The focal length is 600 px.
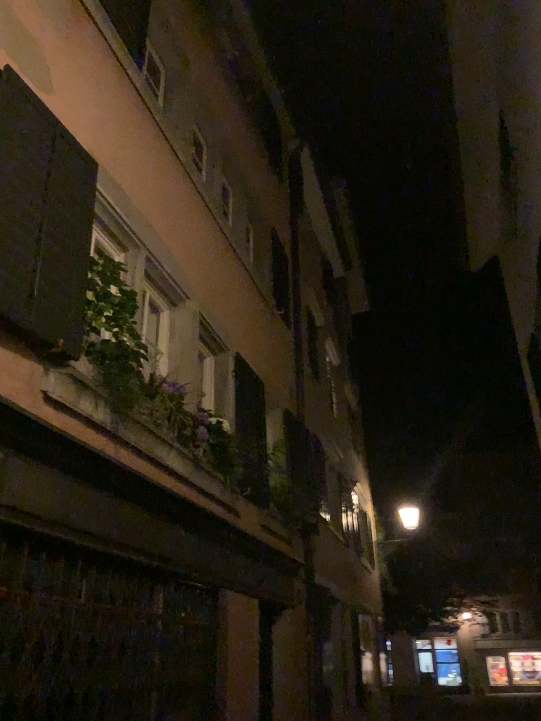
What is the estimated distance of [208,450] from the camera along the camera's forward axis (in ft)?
15.0

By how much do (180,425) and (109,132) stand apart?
2081 mm

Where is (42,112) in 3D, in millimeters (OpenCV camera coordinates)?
(-1227, -1300, 3256)

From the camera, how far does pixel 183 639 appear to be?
13.4 feet

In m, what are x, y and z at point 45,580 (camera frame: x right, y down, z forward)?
(-1.10, 1.12, 2.96)

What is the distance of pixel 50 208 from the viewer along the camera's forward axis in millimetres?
3127

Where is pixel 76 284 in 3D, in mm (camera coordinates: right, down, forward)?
(-1025, -364, 3195)

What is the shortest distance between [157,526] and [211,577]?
102 cm

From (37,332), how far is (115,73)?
2679 mm

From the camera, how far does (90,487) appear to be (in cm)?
313

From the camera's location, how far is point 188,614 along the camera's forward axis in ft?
13.8

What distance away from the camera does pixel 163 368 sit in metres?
5.00

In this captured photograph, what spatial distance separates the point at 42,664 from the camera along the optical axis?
273 centimetres

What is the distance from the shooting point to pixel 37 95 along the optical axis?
326 cm

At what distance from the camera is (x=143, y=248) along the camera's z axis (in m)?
4.54
